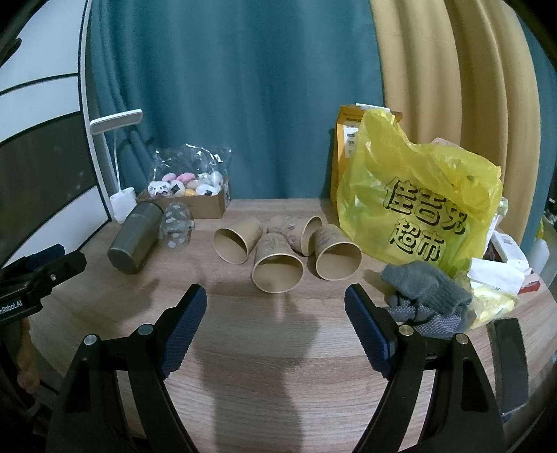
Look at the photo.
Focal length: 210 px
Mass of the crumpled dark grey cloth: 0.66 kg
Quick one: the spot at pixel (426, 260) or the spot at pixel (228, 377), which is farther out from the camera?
The spot at pixel (426, 260)

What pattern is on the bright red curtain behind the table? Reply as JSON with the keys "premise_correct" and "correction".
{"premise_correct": false, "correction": "There is no bright red curtain behind the table; the curtains there are teal and beige."}

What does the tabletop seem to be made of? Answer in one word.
Wood

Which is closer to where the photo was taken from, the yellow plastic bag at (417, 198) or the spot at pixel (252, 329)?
The spot at pixel (252, 329)

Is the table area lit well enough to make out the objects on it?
Yes, the table area is bright enough to make out the objects on it clearly.

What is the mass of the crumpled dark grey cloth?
The crumpled dark grey cloth has a mass of 0.66 kg.

